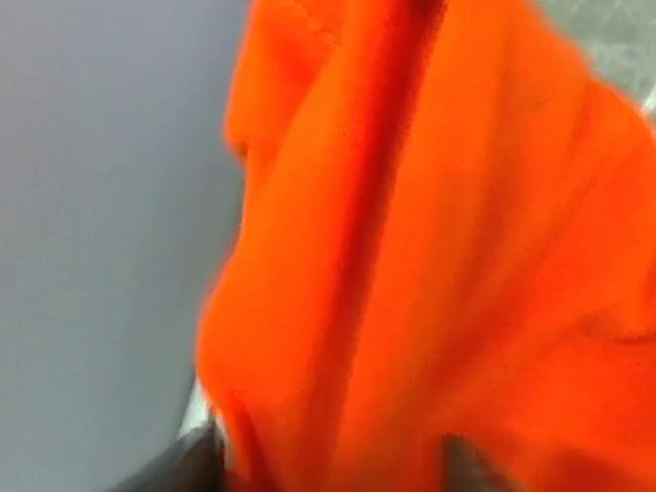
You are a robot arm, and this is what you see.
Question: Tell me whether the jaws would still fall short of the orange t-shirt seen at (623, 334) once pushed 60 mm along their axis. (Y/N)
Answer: N

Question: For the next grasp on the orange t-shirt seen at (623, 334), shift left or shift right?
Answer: right

